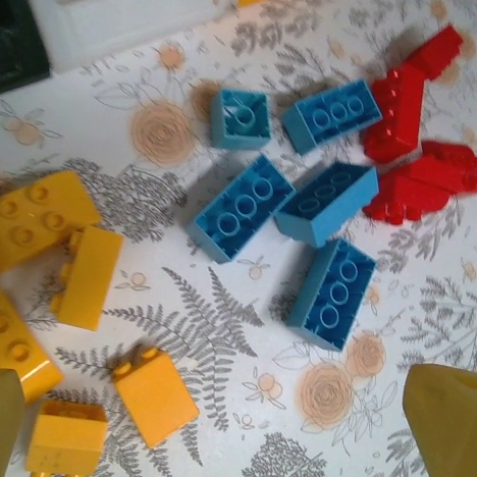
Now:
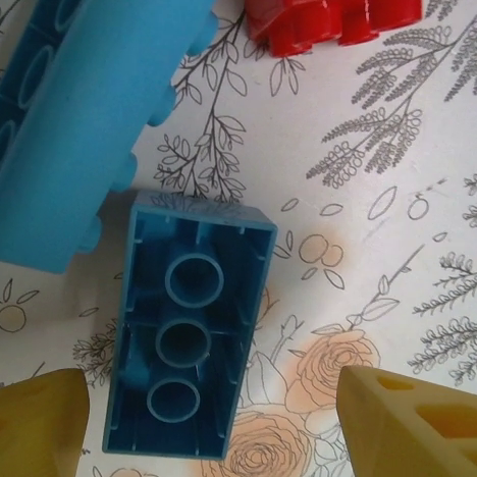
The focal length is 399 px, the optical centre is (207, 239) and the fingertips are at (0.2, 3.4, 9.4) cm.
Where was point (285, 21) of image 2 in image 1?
[383, 207]
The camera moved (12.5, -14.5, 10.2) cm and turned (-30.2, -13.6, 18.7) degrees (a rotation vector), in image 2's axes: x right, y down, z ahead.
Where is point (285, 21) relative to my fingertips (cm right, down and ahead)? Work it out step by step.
In image 1: (383, 207)
Lens distortion: small
With the camera's turn undone = (383, 207) rotated by (30.2, 13.6, -18.7) degrees = (514, -178)
Shift in x = 514 - 285 = 229 px
Pixels from centre = 514 - 207 = 307 px
Depth = (focal length × move right - pixels from centre × move ahead) / shift = (399 × 12.5 - 307 × 10.2) / 229 = (4987.5 - 3131.4) / 229 = 1856.1 / 229 = 8.1 cm
Right of the camera = (x - centre x) × depth / focal length = (285 - 207) × 8.1 / 399 = 1.6 cm
Down from the camera = (y - centre y) × depth / focal length = (21 - 239) × 8.1 / 399 = -4.4 cm
Offset = (right, down, depth) - fingertips = (1.6, -4.4, 8.1) - (0.2, 3.4, 9.4) = (1.4, -7.8, -1.3) cm
Between the fingers? no
